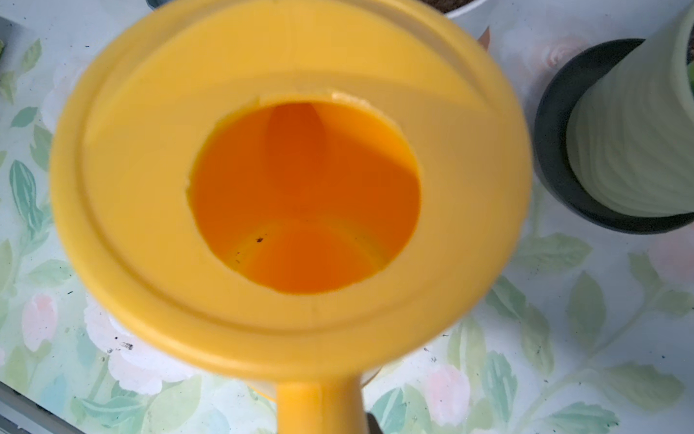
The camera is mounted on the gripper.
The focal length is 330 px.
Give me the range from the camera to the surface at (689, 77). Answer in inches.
7.1 inches
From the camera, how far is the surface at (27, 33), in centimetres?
28.7 centimetres
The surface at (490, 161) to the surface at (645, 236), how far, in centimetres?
26.5 centimetres
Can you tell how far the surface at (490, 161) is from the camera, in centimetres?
6.7 centimetres
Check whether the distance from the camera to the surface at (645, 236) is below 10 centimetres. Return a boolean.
false
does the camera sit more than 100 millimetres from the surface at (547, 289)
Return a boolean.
true
